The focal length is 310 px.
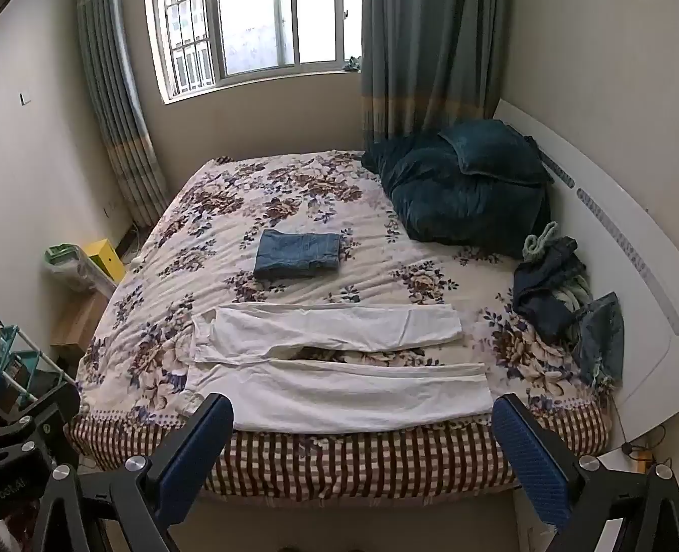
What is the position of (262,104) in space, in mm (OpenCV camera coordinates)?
(-525, -1155, 1809)

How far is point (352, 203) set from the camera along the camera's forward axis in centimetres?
144.8

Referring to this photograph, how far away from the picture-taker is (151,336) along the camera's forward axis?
91.9 cm

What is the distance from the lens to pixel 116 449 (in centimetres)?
60.9

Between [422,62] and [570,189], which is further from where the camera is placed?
[422,62]

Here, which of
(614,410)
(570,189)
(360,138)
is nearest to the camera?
(614,410)

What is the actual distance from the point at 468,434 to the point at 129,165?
2661 mm

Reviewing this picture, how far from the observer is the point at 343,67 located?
5.755 ft

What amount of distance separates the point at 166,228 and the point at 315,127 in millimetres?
1156

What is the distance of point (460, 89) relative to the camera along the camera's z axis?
1621 mm

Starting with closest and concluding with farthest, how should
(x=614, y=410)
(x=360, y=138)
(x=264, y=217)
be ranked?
(x=614, y=410) < (x=264, y=217) < (x=360, y=138)

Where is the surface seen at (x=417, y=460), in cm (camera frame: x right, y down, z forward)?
(18.1, 43.1, 61.9)

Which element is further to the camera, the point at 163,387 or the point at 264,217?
the point at 264,217

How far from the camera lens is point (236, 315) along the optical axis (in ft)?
3.147

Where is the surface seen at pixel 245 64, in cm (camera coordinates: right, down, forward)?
(-68.1, -150.0, 173.5)

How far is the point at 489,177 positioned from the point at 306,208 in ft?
2.718

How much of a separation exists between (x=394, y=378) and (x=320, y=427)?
236mm

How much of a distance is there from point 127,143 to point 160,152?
0.298 meters

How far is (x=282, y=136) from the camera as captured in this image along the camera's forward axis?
6.495ft

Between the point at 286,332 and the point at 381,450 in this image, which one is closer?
the point at 381,450

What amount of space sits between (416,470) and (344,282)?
65.4 cm

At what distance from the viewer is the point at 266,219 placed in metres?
1.379

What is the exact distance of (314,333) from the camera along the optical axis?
0.909m
